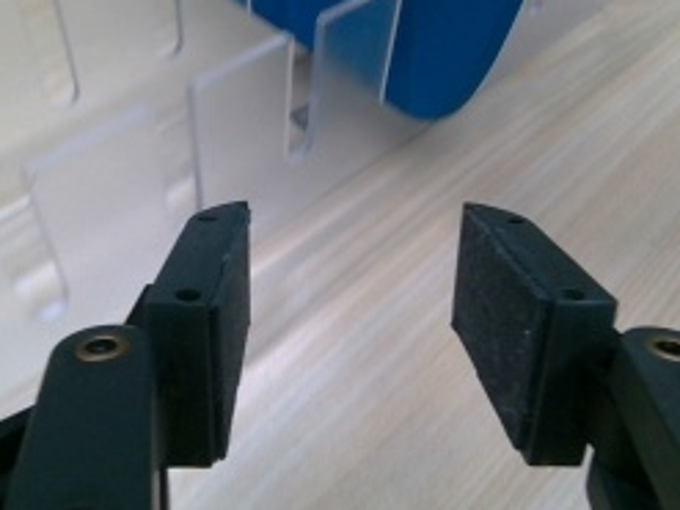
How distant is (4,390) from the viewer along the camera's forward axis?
5.96 inches

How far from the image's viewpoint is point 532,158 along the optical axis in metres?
0.22

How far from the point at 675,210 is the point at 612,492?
159mm

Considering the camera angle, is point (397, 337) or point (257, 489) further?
point (397, 337)

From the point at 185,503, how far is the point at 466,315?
8.4cm

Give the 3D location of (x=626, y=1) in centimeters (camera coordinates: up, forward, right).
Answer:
(11.9, 28.3, 13.4)

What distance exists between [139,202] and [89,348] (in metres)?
0.07

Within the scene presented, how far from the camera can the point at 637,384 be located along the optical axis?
0.229 ft

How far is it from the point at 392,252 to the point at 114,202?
0.293 feet

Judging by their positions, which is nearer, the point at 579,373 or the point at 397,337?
the point at 579,373

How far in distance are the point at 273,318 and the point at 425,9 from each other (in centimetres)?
9.6

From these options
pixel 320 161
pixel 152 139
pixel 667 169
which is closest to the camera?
pixel 152 139

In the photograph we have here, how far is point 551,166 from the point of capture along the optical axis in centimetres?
21.6

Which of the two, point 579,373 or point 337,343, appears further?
point 337,343

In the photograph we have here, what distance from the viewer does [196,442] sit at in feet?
0.27

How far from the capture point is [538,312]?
80 mm

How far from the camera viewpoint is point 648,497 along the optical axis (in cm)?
7.2

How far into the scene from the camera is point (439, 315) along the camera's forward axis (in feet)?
0.58

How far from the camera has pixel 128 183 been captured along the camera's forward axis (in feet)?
0.43

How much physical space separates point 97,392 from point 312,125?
122 mm

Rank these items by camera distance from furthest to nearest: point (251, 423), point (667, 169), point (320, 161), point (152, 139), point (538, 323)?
point (667, 169) > point (320, 161) > point (251, 423) > point (152, 139) > point (538, 323)

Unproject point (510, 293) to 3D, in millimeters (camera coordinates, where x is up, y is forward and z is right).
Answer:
(-6, 88, 25)

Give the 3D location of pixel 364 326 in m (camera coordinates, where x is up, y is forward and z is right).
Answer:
(-0.021, 0.174, 0.007)
